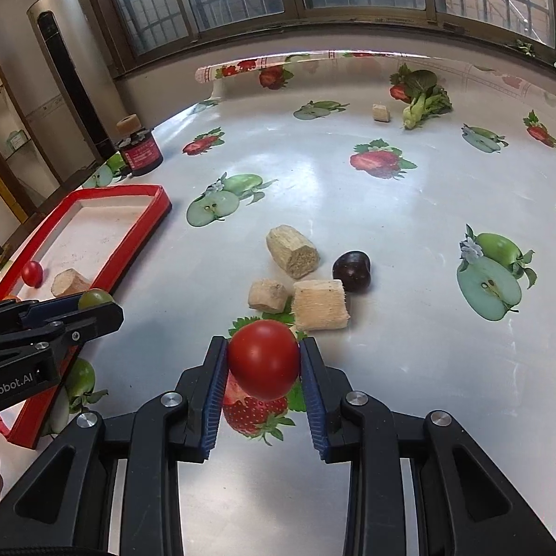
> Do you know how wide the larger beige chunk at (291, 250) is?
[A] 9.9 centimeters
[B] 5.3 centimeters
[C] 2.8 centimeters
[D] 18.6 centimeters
C
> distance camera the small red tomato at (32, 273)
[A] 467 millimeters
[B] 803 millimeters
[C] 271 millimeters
C
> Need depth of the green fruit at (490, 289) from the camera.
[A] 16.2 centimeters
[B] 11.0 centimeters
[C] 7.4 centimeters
A
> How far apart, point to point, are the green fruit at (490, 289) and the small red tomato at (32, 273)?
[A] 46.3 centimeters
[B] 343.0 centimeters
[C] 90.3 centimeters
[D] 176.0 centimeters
A
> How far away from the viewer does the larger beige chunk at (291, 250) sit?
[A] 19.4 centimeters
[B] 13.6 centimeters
A
